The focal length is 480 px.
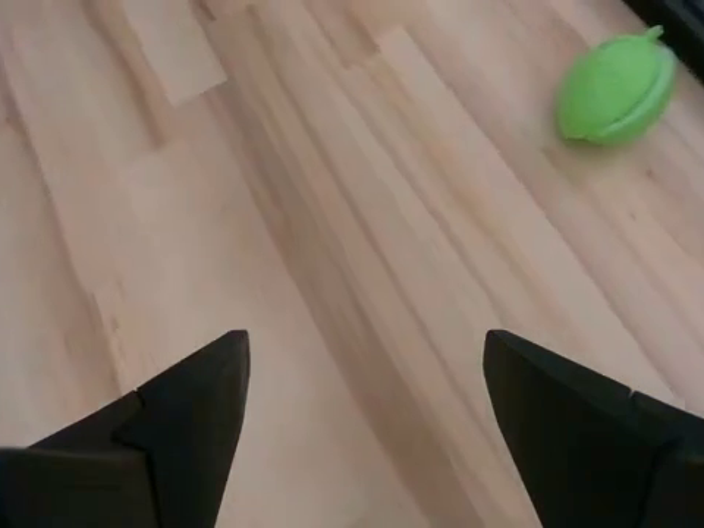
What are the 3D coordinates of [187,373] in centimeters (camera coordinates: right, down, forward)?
(-2.8, 1.9, 7.9)

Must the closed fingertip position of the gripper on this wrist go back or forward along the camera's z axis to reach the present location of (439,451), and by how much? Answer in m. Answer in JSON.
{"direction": "forward", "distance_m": 0.129}

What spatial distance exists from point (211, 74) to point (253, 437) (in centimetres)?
23.1

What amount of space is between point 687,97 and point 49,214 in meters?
0.40

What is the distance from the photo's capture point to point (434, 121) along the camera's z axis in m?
0.30

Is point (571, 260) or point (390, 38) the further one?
point (390, 38)

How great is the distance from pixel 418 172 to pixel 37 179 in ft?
0.78

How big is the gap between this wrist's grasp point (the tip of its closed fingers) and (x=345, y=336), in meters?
0.15

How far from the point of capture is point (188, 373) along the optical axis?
0.260ft

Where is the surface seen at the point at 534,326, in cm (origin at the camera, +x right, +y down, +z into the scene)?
(9.6, 3.3, 25.6)

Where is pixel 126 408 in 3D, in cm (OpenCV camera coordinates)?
(-3.2, 2.1, 6.6)

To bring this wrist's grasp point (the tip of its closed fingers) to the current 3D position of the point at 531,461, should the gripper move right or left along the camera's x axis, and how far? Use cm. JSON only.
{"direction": "right", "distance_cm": 2.8}

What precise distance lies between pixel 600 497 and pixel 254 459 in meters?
0.20

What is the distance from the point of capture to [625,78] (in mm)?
257

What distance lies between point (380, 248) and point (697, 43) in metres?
0.23

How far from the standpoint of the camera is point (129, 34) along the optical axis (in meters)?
0.33

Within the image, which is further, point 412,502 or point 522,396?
point 412,502

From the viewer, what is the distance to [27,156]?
297 mm

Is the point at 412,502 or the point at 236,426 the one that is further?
the point at 412,502

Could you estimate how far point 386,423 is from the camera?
0.24 meters

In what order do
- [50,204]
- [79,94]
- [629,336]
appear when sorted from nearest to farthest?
[629,336]
[50,204]
[79,94]

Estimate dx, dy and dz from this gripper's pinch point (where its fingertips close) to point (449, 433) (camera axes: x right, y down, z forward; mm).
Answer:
(43, 65, 131)

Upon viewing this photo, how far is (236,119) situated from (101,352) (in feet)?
0.53

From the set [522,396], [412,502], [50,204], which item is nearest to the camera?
[522,396]

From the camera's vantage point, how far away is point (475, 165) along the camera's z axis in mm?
287

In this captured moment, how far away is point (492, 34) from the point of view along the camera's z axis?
0.32 metres

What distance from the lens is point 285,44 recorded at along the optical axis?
318 mm
